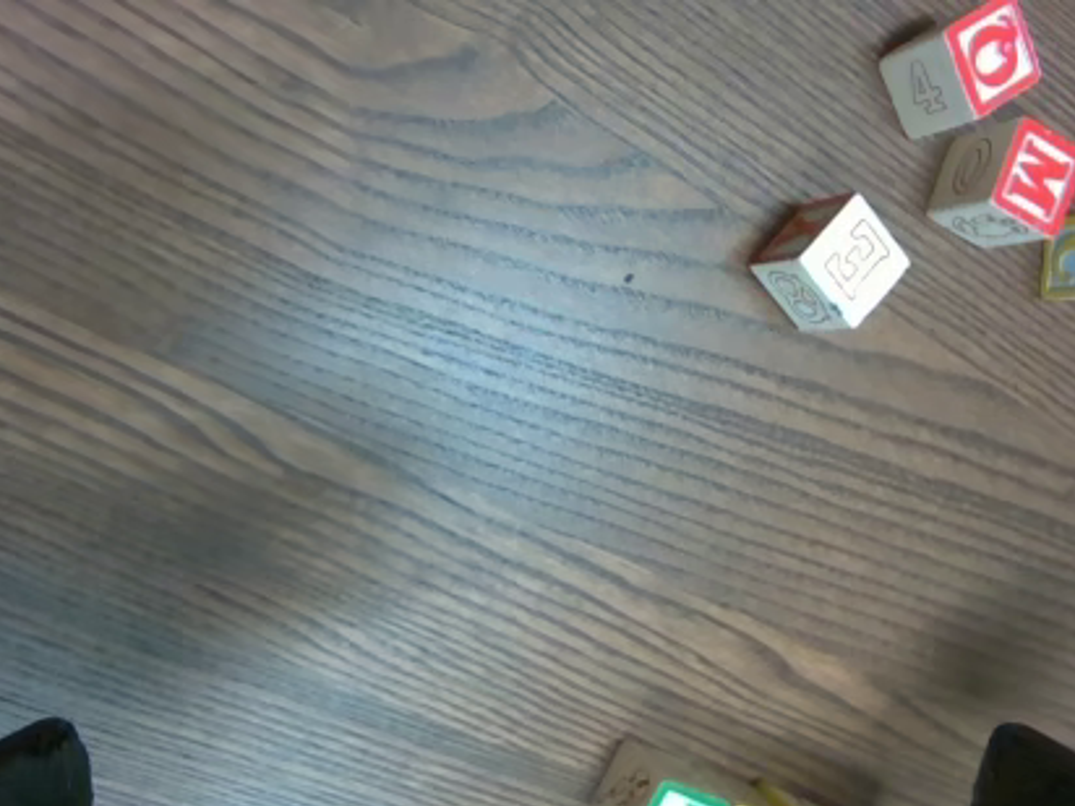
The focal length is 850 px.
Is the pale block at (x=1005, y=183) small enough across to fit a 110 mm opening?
Yep
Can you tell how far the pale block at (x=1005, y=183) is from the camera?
Approximately 273 mm
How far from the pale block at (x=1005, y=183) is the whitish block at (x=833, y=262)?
Approximately 70 mm
